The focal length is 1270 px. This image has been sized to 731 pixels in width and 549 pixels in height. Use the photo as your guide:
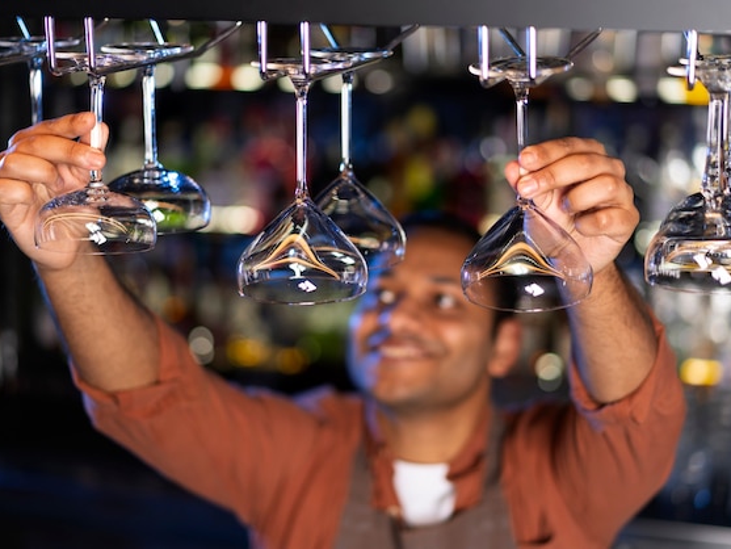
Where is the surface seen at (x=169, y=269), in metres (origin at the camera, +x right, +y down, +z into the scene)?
(-0.59, -0.01, 3.84)

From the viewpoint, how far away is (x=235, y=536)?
3229 millimetres

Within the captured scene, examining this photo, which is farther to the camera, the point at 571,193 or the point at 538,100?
the point at 538,100

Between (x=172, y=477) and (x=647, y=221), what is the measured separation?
5.53ft

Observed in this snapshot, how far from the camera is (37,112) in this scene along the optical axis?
49.0 inches

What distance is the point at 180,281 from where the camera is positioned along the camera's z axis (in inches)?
151

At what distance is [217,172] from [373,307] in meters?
1.59

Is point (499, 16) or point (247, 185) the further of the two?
point (247, 185)

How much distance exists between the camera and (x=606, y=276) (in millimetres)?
1467

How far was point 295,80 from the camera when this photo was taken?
3.53 feet

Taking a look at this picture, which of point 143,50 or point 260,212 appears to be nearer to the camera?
point 143,50

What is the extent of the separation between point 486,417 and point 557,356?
1.20m

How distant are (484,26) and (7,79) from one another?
2963 mm

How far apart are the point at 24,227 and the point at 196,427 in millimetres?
785

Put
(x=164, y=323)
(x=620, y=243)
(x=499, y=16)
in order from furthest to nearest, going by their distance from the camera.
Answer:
(x=164, y=323)
(x=620, y=243)
(x=499, y=16)

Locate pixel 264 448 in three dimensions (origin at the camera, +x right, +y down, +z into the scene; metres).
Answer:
(-0.18, 0.30, 2.22)

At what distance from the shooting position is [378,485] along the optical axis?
7.34ft

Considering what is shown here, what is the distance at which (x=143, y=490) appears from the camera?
334cm

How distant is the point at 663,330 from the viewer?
1712 millimetres

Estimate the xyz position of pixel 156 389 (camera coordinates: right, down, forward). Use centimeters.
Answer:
(-31, 17, 191)

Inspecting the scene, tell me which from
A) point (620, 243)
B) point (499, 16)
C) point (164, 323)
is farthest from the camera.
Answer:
point (164, 323)

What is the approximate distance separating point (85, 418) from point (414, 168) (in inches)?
47.3

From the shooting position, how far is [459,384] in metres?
2.26
